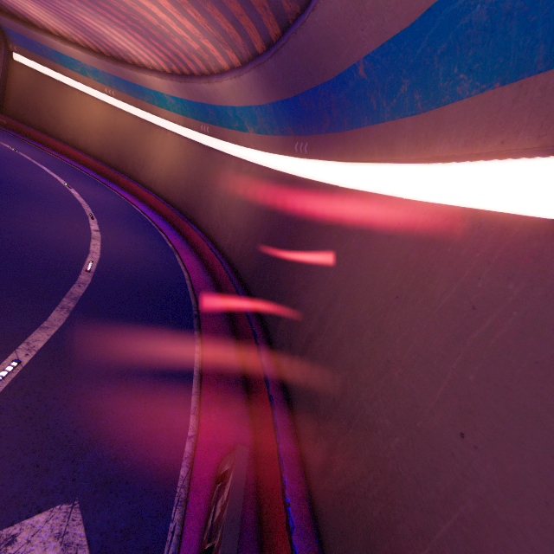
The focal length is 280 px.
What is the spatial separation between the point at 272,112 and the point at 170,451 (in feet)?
48.7

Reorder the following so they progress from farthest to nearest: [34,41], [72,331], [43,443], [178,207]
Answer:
[34,41] → [178,207] → [72,331] → [43,443]

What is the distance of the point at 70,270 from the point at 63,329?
171 inches

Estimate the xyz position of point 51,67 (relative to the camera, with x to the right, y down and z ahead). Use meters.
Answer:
(-25.85, -23.96, 31.75)

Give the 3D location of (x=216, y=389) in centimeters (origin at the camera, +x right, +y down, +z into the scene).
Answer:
(-200, 373, 922)

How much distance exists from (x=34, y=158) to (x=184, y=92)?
56.2 ft

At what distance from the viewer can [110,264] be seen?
14164mm

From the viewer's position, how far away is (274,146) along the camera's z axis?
593 inches

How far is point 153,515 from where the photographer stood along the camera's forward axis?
18.2ft

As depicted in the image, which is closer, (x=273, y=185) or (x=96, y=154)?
(x=273, y=185)

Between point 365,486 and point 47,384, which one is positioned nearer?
point 365,486

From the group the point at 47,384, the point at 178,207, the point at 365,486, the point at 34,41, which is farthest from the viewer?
the point at 34,41

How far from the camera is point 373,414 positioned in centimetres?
493

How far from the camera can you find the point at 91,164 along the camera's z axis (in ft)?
107

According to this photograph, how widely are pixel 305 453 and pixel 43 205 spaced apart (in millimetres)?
20715

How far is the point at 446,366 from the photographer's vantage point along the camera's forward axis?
3973 millimetres

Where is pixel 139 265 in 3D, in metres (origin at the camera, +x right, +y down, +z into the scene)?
(-7.68, -0.65, 15.51)

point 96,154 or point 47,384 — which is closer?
point 47,384

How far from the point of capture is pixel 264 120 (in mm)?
15508

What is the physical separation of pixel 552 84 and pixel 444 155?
1.79 m

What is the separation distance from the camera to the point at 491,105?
4.16 m

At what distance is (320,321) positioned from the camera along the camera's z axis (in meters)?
7.96

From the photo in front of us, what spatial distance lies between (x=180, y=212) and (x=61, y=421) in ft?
71.3
